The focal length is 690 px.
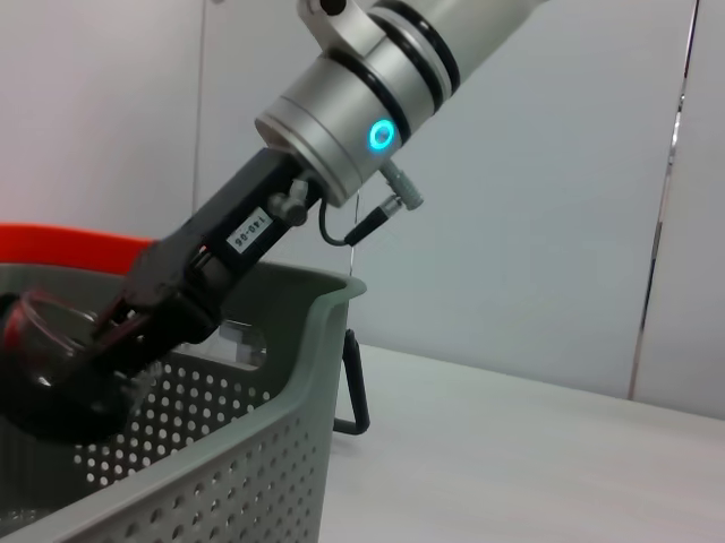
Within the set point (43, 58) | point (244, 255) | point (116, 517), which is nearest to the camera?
point (116, 517)

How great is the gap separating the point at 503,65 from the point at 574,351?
379 mm

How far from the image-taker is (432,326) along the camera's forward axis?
964 millimetres

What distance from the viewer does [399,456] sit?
0.61 m

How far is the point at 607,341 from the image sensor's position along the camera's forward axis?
0.88 metres

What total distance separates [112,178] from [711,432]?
0.66 meters

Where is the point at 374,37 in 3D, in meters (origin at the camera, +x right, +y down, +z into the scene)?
(0.008, -0.104, 0.301)

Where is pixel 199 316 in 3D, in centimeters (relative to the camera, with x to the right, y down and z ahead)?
(-6.8, 1.8, 30.3)

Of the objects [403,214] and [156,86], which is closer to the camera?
[156,86]

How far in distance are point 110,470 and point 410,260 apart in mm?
594

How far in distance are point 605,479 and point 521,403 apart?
0.610ft

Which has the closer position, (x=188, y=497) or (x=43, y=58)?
(x=188, y=497)

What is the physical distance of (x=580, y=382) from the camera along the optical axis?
35.20 inches

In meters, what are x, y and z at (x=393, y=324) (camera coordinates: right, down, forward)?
(0.055, 0.069, 0.986)

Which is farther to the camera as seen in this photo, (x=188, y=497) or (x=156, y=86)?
(x=156, y=86)

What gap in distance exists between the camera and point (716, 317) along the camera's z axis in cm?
82.6

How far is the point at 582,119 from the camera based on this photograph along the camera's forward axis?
0.86 meters

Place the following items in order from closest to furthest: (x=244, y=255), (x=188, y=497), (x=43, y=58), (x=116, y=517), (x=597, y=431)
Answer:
(x=116, y=517)
(x=188, y=497)
(x=244, y=255)
(x=43, y=58)
(x=597, y=431)

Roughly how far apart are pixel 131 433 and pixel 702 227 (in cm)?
69.1

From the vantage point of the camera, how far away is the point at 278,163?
0.31 metres

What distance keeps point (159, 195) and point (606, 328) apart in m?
0.58

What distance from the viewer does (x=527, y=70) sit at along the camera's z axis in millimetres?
876

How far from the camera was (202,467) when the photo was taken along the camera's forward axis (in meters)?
0.23
